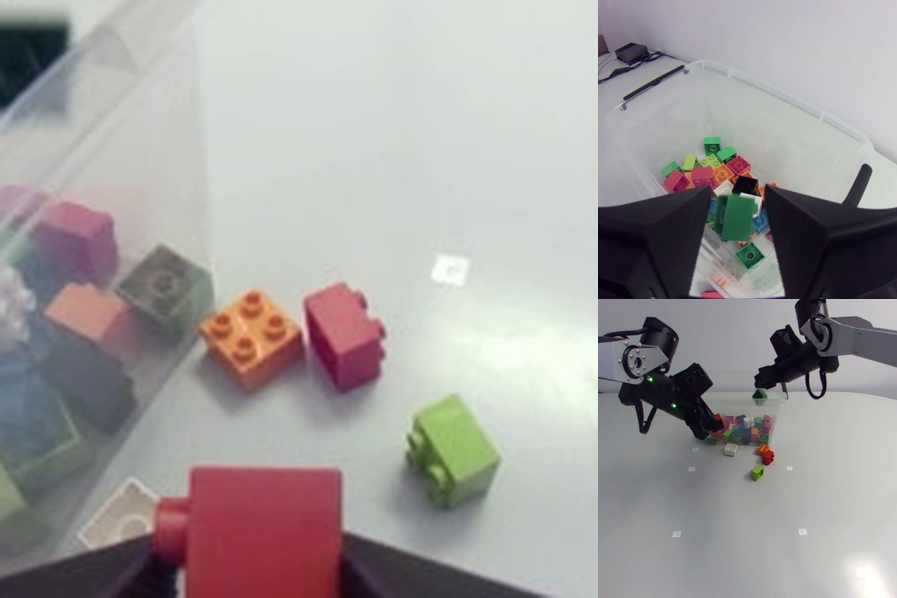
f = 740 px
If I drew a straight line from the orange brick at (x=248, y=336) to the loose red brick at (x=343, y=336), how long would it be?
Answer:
around 4.0 cm
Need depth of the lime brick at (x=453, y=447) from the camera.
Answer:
around 25.5 cm
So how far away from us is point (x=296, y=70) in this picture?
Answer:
around 43.9 cm
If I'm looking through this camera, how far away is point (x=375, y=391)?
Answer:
around 30.6 cm
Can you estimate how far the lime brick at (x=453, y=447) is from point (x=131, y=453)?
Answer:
around 13.3 cm
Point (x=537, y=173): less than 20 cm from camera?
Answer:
no
